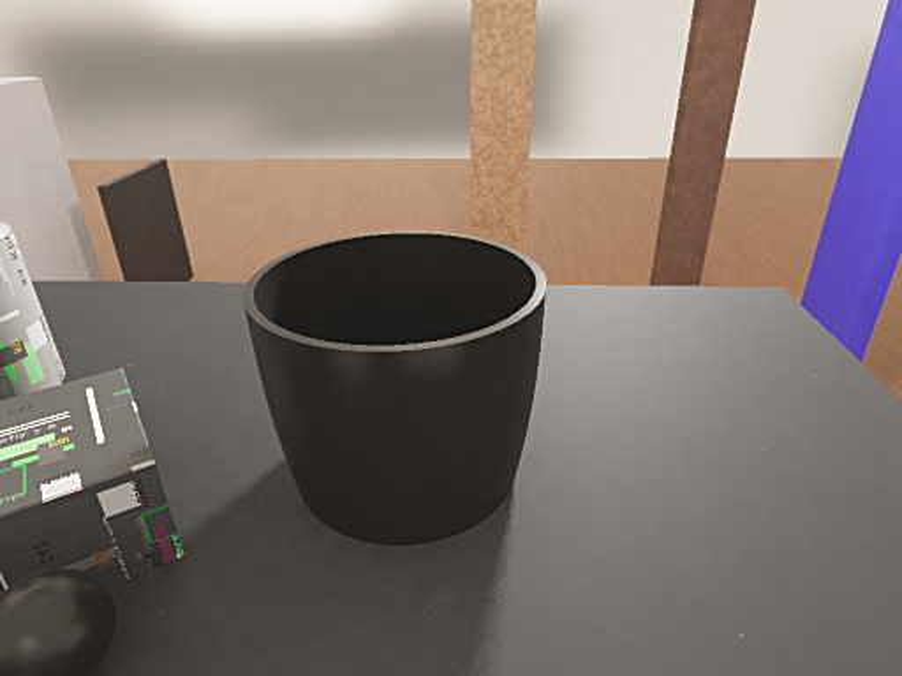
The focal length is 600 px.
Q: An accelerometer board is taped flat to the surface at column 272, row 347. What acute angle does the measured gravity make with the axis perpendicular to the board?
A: Roughly 89°.
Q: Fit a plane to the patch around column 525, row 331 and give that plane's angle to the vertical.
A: Roughly 1°.
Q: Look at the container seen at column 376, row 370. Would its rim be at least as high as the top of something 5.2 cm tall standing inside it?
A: Yep.
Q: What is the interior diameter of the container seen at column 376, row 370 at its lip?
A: Roughly 12.8 cm.
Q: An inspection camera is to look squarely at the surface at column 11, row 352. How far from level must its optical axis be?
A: Roughly 0°.
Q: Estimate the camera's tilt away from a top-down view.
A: Roughly 61°.
